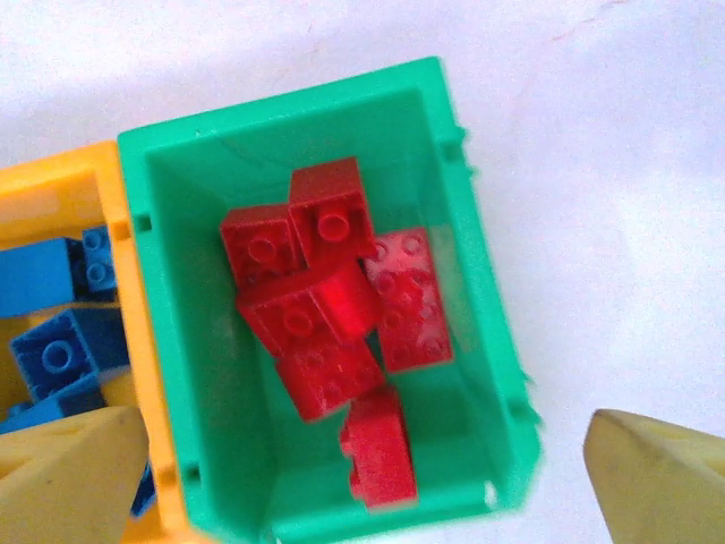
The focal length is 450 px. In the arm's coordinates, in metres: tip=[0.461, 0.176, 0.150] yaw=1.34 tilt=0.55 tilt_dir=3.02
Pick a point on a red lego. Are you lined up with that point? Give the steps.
Red lego: at (374, 436)
Where the gripper would land: (380, 364)
Offset right in the image ≈ -0.001 m
Offset up in the image ≈ -0.020 m
Image right, in the arm's axes = (cos(yaw), sin(yaw)) = (cos(1.34), sin(1.34)) = (0.229, 0.973)
Image up, in the arm's axes = (-sin(yaw), cos(yaw)) = (-0.973, 0.229)
Move = offset right × image right + offset up × image up = -0.001 × (0.229, 0.973) + (-0.020) × (-0.973, 0.229) = (0.019, -0.006) m
Goal = tip + move = (0.461, 0.176) + (0.019, -0.006) = (0.480, 0.170) m
Distance to move = √(0.019² + (-0.006)²) = 0.01992 m
Lined up (within 0.02 m)? 0.01992 < 0.02, so yes
